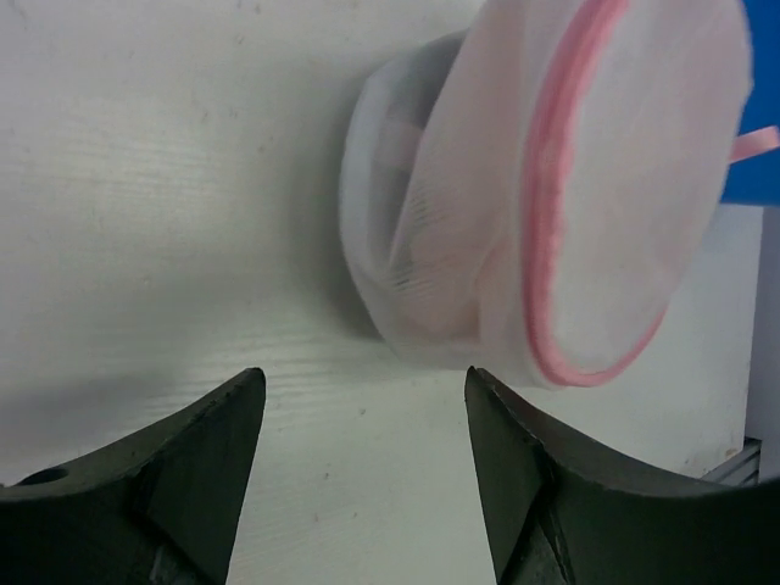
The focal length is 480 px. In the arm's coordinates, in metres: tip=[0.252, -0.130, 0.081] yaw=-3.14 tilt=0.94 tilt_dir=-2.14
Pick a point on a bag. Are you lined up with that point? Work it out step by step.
Bag: pixel (536, 207)
Spot straight below the gripper: (269, 335)
Error right in the image ≈ 0.027 m
Error up in the image ≈ 0.051 m
Image right, in the arm's axes = (cos(yaw), sin(yaw)) = (cos(-3.14), sin(-3.14)) = (-1.000, -0.002)
Image up, in the arm's axes = (-sin(yaw), cos(yaw)) = (0.002, -1.000)
Move = error right · image right + error up · image up = 0.027 · (-1.000, -0.002) + 0.051 · (0.002, -1.000) = (-0.027, -0.051) m
New position = tip + move = (0.252, -0.130) + (-0.027, -0.051) = (0.225, -0.181) m
Length of the move = √((-0.027)² + (-0.051)²) = 0.058 m
Lined up (within 0.02 m)? 0.058 ≥ 0.02, so no
